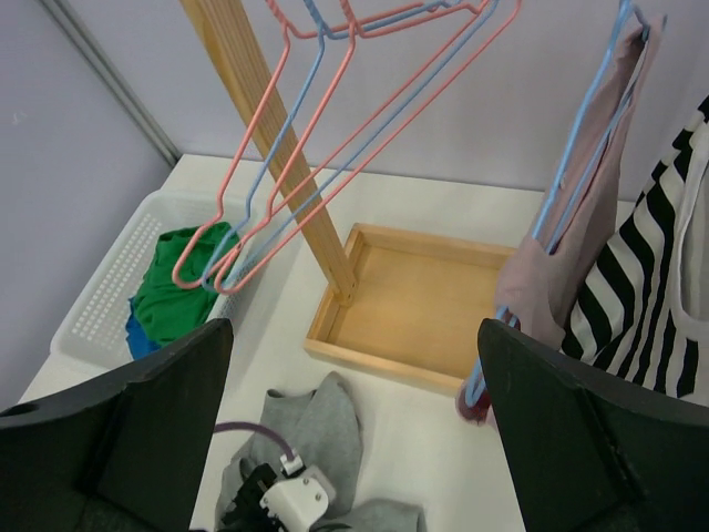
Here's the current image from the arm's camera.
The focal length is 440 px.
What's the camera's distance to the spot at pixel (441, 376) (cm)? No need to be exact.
59 cm.
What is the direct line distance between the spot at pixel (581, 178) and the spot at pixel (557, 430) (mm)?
It's about 312 mm.
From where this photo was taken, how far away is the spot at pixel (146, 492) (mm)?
Approximately 90 mm.
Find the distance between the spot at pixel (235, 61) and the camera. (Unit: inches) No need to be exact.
The camera is 14 in from the spot at pixel (235, 61).
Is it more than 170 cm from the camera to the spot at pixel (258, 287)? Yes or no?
No
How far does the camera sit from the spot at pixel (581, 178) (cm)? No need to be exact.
It's roughly 35 cm from the lens.
